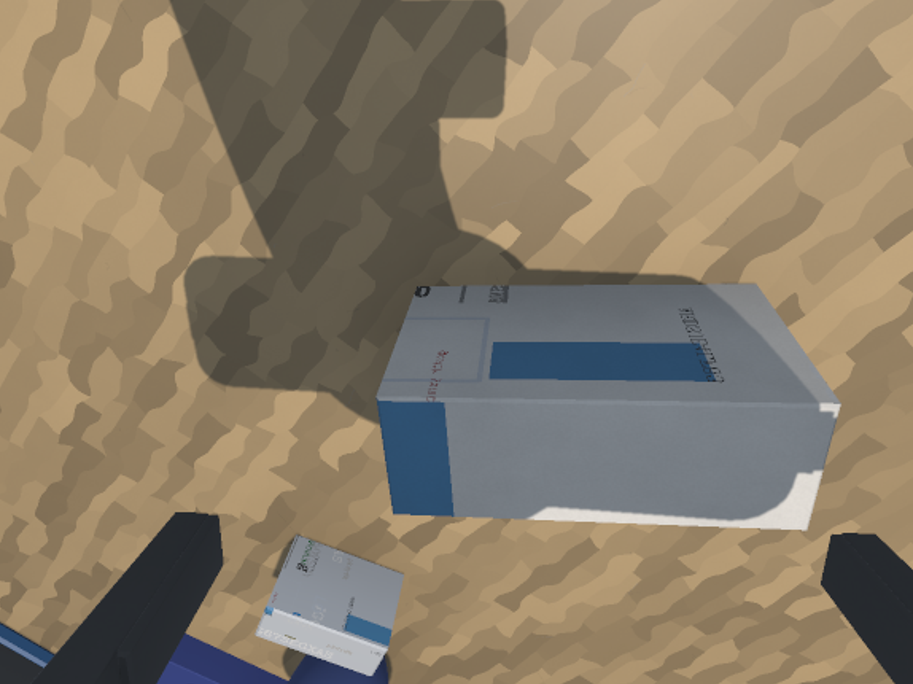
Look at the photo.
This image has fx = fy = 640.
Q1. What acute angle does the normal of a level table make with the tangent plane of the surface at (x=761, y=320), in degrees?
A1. about 0°

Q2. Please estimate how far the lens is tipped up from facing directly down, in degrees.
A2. about 32°

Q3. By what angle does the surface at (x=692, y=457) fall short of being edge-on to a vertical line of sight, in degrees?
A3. about 90°

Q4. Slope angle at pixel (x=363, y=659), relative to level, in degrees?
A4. about 0°

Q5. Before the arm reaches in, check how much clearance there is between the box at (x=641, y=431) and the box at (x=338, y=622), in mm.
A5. about 102 millimeters

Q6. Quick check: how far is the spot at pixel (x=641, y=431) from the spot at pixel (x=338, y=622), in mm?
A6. about 169 millimeters

